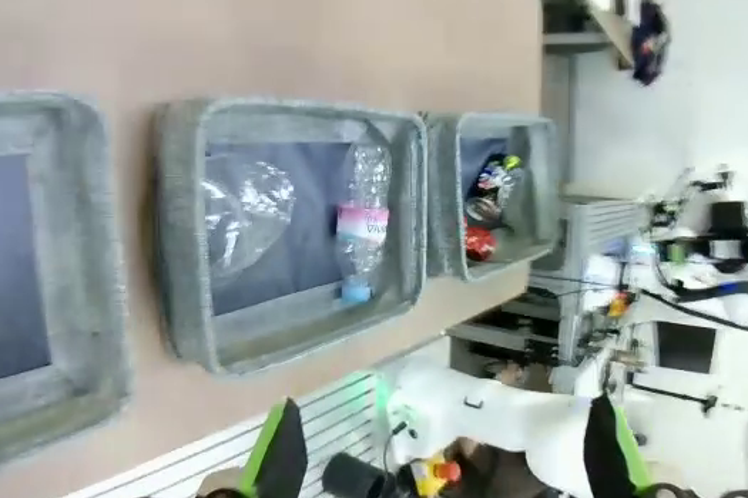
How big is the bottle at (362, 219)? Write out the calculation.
Physical size ≈ 18.4 cm
Opposite edges: (356, 304), (368, 143)
Size in the image = √((368 - 356)² + (304 - 143)²) = 161 px
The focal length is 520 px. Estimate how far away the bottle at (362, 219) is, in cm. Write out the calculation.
Depth = focal length × physical size / size in the image = 520 × 18.4 / 161 = 59.4 cm
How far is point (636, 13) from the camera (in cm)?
202.7
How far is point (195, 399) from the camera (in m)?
0.45
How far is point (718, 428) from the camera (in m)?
3.10
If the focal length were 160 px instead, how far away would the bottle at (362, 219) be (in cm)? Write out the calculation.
Depth = focal length × physical size / size in the image = 160 × 18.4 / 161 = 18.3 cm
